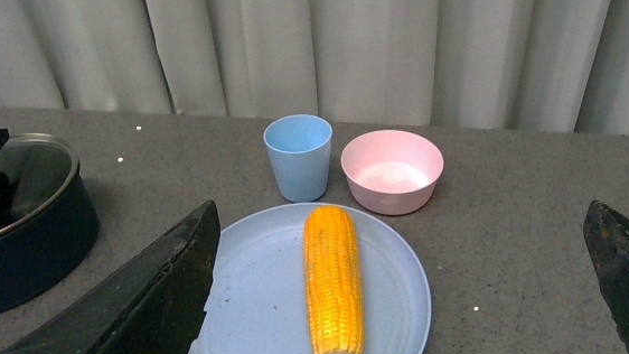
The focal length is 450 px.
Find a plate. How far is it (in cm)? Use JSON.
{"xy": [255, 329], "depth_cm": 38.6}
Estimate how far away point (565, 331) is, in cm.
38.7
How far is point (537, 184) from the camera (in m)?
0.559
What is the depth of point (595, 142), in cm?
63.7
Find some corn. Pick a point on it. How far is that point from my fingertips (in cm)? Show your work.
Where the fingertips would meet: pixel (391, 212), depth ≈ 10.0 cm
Corn: pixel (331, 266), depth ≈ 38.9 cm
Ahead = object depth − fingertip depth = 38.9 − 10.0 = 28.9 cm
Right of the fingertips ≈ -3.0 cm
Down from the fingertips ≈ 11.2 cm
Total distance = √(ahead² + right² + down²) = √(28.9² + (-3.0)² + 11.2²) = 31.1 cm
